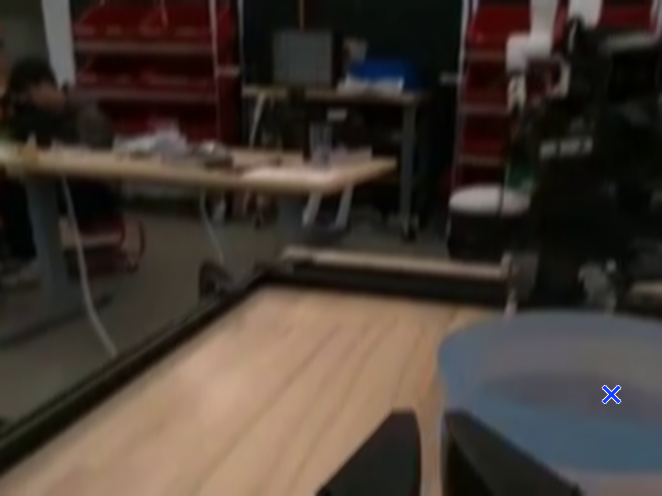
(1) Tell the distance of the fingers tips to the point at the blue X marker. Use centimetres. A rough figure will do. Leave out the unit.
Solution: 33
